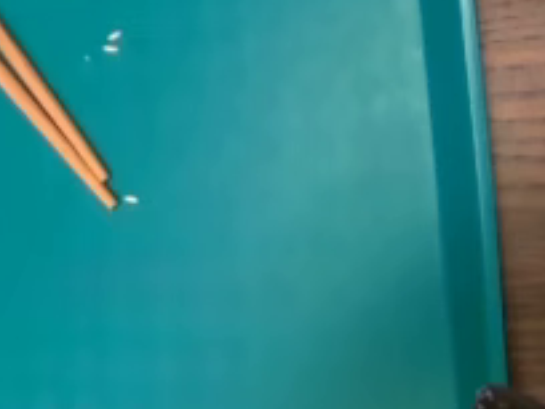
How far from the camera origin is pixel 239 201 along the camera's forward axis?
32.7cm

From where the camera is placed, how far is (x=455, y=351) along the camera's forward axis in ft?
1.034

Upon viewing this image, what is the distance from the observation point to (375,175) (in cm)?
31.7

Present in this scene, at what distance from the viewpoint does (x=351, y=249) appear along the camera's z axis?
0.320m

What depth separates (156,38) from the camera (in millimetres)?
330

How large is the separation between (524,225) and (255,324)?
95mm

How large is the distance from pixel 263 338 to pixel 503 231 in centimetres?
8.8

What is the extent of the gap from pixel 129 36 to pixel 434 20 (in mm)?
110

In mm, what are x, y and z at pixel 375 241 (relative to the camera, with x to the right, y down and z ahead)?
(33, 12, 318)

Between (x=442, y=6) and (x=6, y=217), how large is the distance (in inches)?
7.22

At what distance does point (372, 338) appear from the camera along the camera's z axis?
0.320 metres

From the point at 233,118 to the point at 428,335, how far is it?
98mm

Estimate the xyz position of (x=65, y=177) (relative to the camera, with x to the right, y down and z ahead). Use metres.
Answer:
(-0.082, -0.010, 0.341)

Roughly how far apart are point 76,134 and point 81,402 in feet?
0.348

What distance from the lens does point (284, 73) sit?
0.321 m

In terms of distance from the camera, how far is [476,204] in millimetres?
303

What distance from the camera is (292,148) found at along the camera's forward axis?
322 mm

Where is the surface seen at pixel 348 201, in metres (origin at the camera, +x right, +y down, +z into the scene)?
(0.024, -0.002, 0.319)
